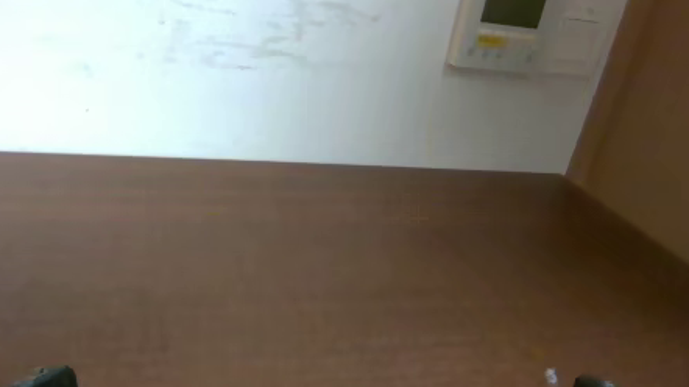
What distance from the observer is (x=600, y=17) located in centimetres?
67.5

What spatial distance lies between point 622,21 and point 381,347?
0.580 m

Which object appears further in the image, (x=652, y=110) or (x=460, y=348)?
(x=652, y=110)

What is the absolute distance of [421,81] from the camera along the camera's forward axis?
0.646m

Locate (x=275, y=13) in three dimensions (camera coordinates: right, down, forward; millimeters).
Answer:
(-77, -197, 559)

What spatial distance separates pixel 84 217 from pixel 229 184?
157mm

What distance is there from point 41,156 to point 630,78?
2.417 feet

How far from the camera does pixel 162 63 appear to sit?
550 millimetres

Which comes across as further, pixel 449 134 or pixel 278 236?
pixel 449 134

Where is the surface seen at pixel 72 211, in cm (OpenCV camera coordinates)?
(-25.4, 1.7, 46.3)

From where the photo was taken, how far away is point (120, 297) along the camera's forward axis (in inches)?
14.53

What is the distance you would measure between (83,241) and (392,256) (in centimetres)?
27.7

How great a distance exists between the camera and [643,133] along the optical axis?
66.4 centimetres

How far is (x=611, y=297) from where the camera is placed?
1.606ft

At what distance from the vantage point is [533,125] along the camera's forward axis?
0.727 m

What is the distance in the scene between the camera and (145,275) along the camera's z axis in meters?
0.397

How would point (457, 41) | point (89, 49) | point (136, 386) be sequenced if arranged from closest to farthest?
point (136, 386) → point (89, 49) → point (457, 41)

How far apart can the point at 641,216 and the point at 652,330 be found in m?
0.252

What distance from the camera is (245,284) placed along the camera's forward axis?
408 mm

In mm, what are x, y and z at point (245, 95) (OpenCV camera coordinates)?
(-116, -113, 591)

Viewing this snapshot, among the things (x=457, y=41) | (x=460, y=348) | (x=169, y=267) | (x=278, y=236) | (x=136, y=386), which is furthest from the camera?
(x=457, y=41)

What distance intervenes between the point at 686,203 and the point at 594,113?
0.621ft

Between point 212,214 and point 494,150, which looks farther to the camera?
point 494,150
